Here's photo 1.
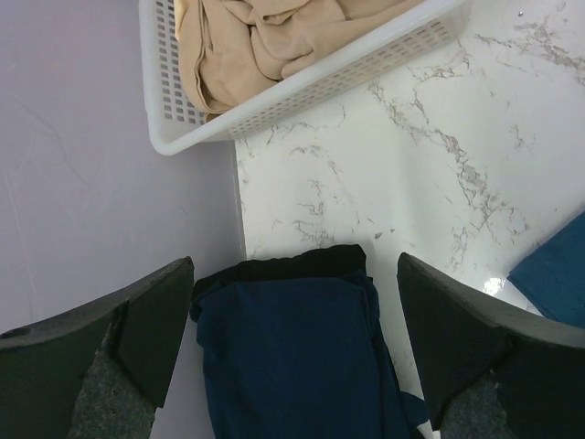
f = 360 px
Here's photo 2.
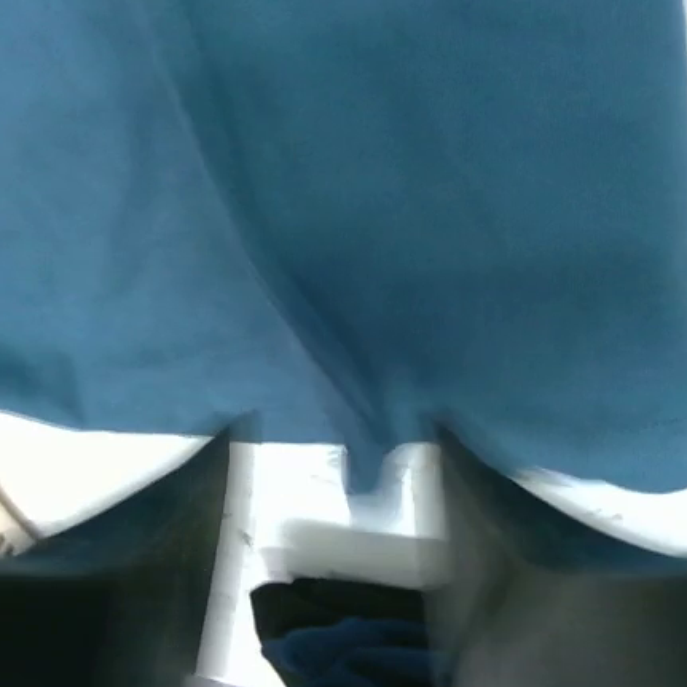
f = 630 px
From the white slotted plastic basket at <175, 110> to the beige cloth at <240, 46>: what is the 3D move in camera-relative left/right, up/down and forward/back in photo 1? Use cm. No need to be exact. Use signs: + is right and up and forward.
[8, 4, -6]
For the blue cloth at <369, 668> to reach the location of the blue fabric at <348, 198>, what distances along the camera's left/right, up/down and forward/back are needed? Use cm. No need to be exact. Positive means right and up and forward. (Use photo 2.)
[-1, 15, -5]
